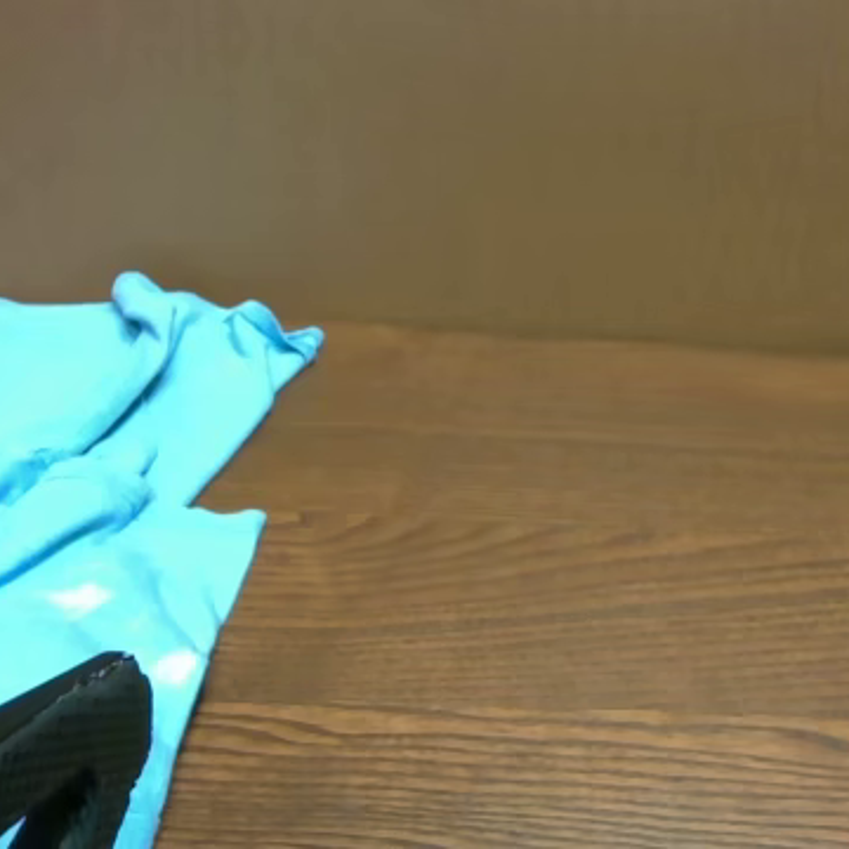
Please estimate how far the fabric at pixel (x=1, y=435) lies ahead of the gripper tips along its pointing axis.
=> 11.5 in.
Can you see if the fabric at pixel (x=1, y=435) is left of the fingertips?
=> Yes.
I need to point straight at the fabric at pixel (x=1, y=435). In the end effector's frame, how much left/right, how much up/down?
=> 10.9 in to the left / 4.4 in down.
